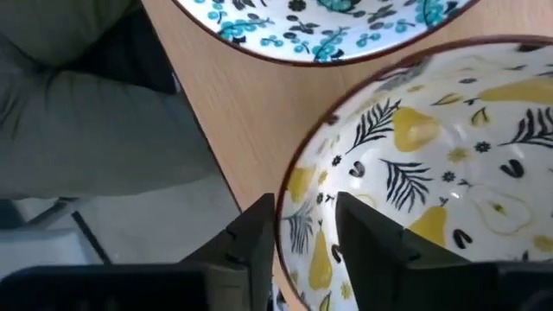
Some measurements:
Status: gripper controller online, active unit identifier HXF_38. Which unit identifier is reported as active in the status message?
The active unit identifier is HXF_38.
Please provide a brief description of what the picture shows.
A black gripper is positioned at the rim of a patterned dish on a wooden surface, with a second patterned dish nearby and a person's leg visible to the left.
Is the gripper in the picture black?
Yes, it is black.
how far is the pear-patterned bowl at (x=449, y=174) in front of gripper along the direction its pointing
around 1.0 inches
If the end effector should aim straight at the pear-patterned bowl at (x=449, y=174), what in-plane move is needed?
right: 2.7 inches / up: 0.1 inches
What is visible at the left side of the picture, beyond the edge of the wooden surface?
A person's clothed leg.
